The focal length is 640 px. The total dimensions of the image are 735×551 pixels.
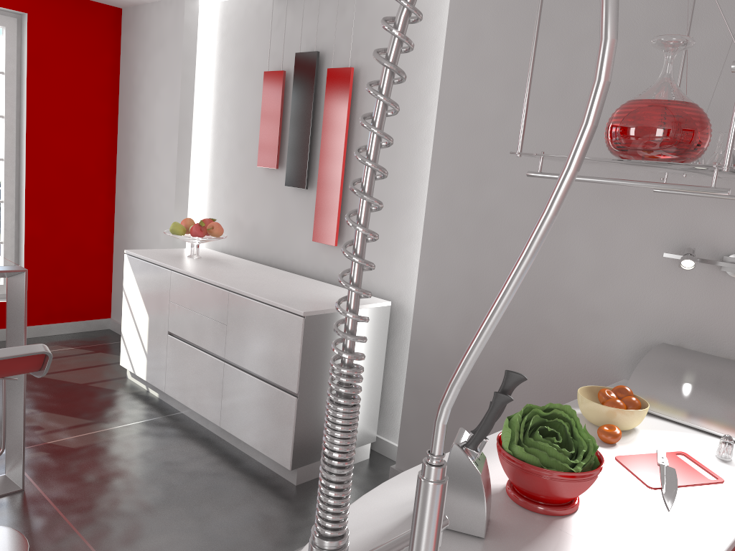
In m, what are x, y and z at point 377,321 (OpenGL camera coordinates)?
(0.05, -0.24, -3.32)

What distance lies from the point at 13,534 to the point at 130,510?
1.48 ft

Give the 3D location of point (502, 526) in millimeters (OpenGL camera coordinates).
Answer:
(272, -505, -1280)

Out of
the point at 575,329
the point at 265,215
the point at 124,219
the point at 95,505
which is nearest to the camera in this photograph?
the point at 575,329

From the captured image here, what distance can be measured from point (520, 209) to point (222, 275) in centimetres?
176

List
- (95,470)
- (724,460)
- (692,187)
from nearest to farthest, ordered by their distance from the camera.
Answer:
1. (692,187)
2. (724,460)
3. (95,470)

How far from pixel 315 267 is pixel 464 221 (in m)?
1.29

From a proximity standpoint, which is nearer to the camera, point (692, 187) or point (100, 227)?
point (692, 187)

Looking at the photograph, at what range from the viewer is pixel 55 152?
4.85 metres

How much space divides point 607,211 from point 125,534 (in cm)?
230

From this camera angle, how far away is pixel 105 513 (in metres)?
2.72

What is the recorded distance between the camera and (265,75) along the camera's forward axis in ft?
13.2

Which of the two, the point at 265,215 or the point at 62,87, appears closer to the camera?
the point at 265,215

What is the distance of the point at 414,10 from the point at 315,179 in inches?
132

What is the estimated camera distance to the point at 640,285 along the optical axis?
2337 millimetres

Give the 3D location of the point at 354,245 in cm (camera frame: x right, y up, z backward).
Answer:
(-1, 3, -60)

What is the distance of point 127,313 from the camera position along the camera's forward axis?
4168 millimetres

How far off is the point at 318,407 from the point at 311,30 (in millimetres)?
2226

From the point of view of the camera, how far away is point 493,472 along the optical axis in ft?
4.97

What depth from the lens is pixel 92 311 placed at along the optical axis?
17.4 feet

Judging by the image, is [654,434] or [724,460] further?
[654,434]

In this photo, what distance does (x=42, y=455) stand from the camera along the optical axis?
10.4ft

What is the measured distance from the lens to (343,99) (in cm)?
357
